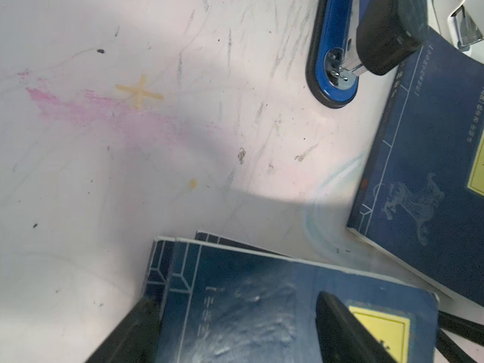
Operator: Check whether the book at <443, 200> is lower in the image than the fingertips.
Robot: no
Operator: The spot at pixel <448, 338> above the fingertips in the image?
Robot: no
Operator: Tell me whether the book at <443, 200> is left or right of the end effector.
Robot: right
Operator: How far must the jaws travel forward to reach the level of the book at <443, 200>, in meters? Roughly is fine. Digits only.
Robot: 0.09
